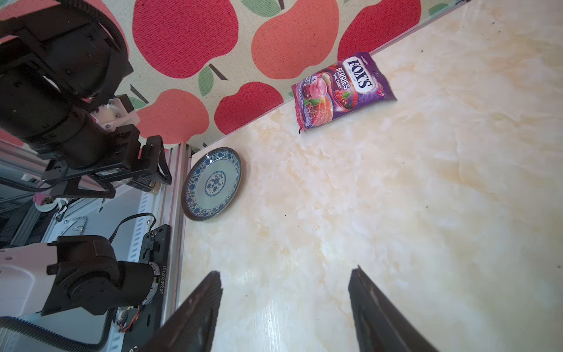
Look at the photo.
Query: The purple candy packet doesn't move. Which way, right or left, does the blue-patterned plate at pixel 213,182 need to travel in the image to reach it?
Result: Right.
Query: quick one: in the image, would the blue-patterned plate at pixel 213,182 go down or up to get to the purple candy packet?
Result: Up.
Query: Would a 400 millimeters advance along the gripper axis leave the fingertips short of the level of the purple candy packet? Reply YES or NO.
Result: NO.
